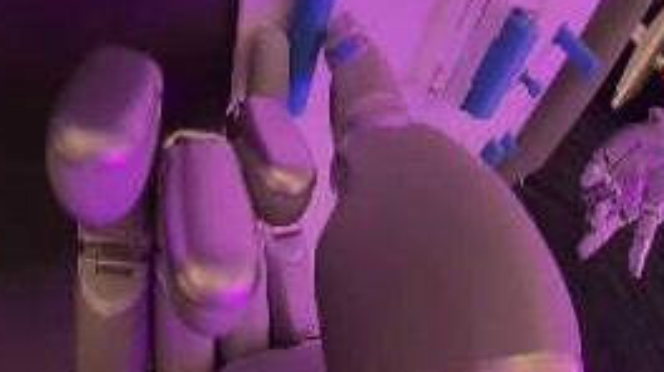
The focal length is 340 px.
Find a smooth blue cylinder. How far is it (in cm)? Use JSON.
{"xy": [509, 49], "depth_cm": 17.9}
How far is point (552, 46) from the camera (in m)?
0.278
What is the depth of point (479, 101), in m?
0.206
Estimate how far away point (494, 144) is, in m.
0.327
